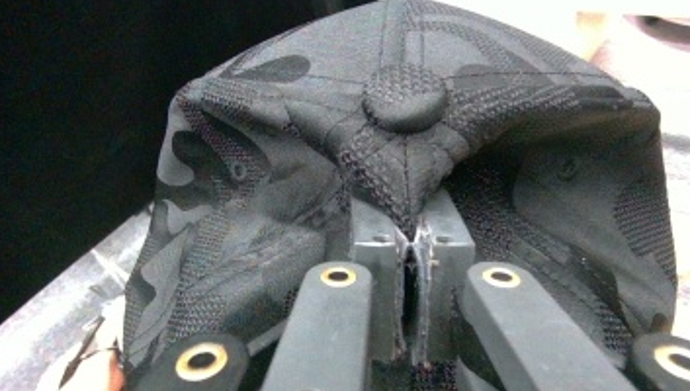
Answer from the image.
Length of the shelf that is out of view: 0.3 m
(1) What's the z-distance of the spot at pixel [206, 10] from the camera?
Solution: 5 feet
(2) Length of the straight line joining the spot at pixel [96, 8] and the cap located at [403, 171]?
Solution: 5 feet
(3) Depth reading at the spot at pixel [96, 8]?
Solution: 4 feet
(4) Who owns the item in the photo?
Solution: The photo doesn't show who owns it, so I can't tell.
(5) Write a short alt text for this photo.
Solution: A gripper's jaws pinch the fabric of a dark camouflage cap near its top button.
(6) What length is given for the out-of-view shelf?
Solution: The shelf's length is given as 0.3 m.
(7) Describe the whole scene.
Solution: A dark, camouflage-patterned cap with a round fabric button on top fills most of the view, and two grey gripper jaws are closed on a fold of its fabric. The gripper's arms come in from the bottom edge and have brass-coloured rings at their joints. Behind the cap, the left side is very dark and the right side shows a pale surface.
